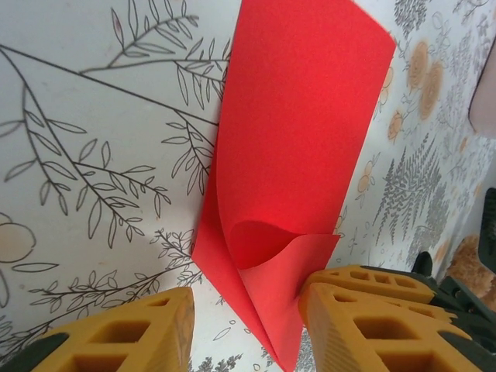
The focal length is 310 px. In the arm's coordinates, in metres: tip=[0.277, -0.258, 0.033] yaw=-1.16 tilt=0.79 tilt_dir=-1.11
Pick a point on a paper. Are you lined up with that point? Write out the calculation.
Paper: pixel (294, 139)
Going straight down, the gripper lands at: (204, 266)
Offset right in the image ≈ 0.047 m
Offset up in the image ≈ 0.037 m
Image right, in the arm's axes = (cos(yaw), sin(yaw)) = (cos(-1.16), sin(-1.16)) = (0.399, -0.917)
Image up, in the arm's axes = (-sin(yaw), cos(yaw)) = (0.917, 0.399)
Move = offset right × image right + offset up × image up = 0.047 × (0.399, -0.917) + 0.037 × (0.917, 0.399) = (0.053, -0.028) m
New position = tip + move = (0.277, -0.258) + (0.053, -0.028) = (0.330, -0.286) m
Length of the move = √(0.053² + (-0.028)²) = 0.060 m
Lined up (within 0.02 m)? 0.060 ≥ 0.02, so no
